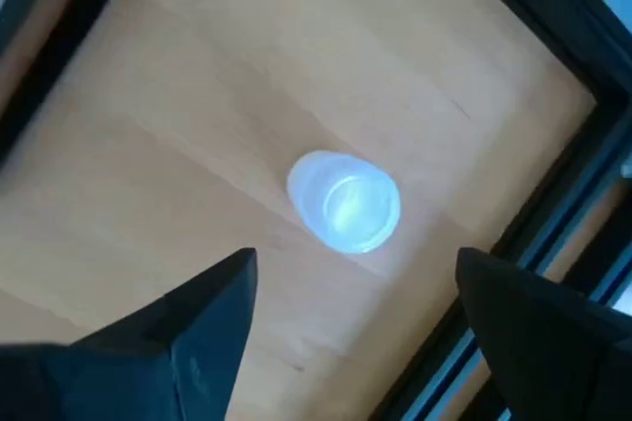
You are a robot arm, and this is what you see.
to reach the white bottle the gripper should move how much each direction in its frame
Use centimeters. -> 0.3 cm left; 1.5 cm up; 2.6 cm forward
